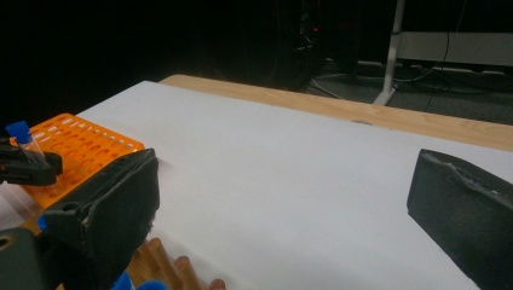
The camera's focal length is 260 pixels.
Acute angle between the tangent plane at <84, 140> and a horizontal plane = 1 deg
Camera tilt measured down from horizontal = 36 deg
